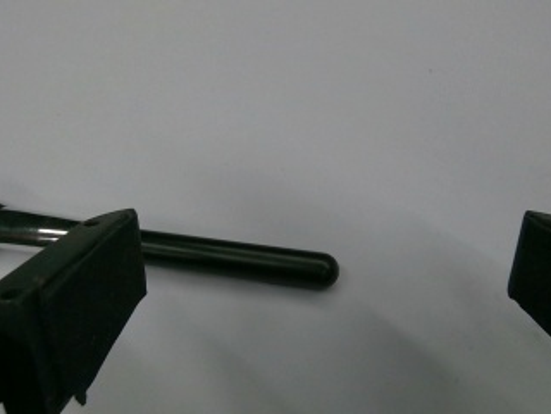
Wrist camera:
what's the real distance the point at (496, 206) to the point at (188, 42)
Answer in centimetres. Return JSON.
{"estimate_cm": 17.2}
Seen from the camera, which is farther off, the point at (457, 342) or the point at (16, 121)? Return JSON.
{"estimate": "point at (16, 121)"}
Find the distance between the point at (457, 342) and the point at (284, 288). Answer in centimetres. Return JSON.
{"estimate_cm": 5.7}
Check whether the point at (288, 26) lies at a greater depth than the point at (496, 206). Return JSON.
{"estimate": true}
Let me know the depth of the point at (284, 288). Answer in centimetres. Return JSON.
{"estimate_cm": 12.7}
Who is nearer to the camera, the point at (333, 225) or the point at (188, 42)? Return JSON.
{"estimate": "point at (333, 225)"}
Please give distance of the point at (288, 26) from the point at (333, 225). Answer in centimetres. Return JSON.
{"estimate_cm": 13.2}
